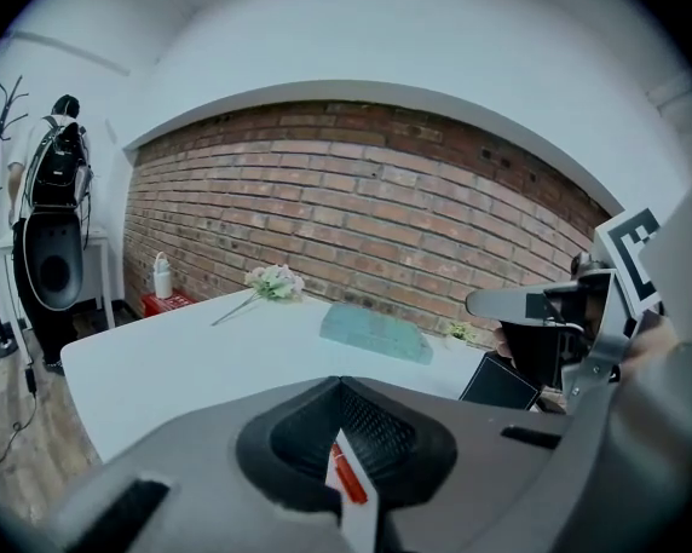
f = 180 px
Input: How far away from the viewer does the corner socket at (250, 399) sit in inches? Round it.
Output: no corner socket visible
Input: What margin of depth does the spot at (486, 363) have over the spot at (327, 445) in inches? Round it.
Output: 5
